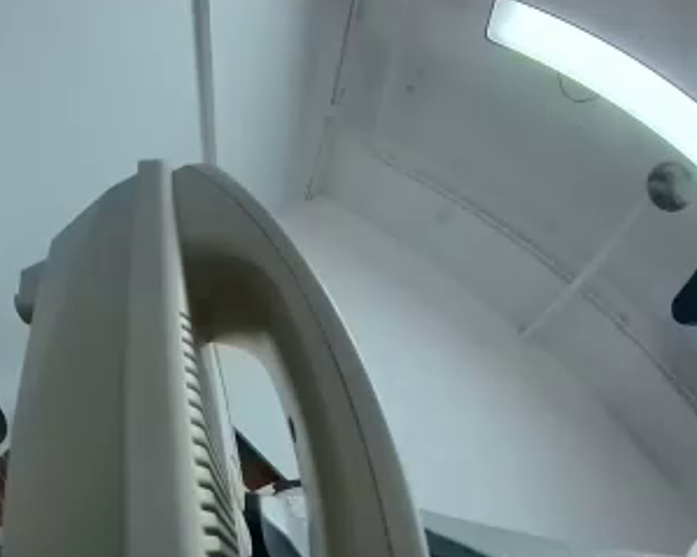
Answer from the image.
**What's the depth of point column 430, row 374 in this frame? No need to be exact. Write numbers in words.**
Two hundred two centimetres

**What's the depth of point column 348, row 101 in this frame? No need to be exact. Write numbers in words.**
Two hundred thirty-four centimetres

**What's the depth of point column 448, row 420 in this frame? No need to be exact. Write numbers in words.**
One hundred eighty-seven centimetres

**What's the depth of point column 532, row 236 in this frame? No need to be exact. Write numbers in words.**
Two hundred twenty-five centimetres

**What's the depth of point column 362, row 171 in this frame? No need to be exact. Write numbers in words.**
Two hundred fifty-five centimetres

**What's the depth of point column 8, row 287 in this frame? No need to be exact. Write numbers in words.**
Ninety-nine centimetres

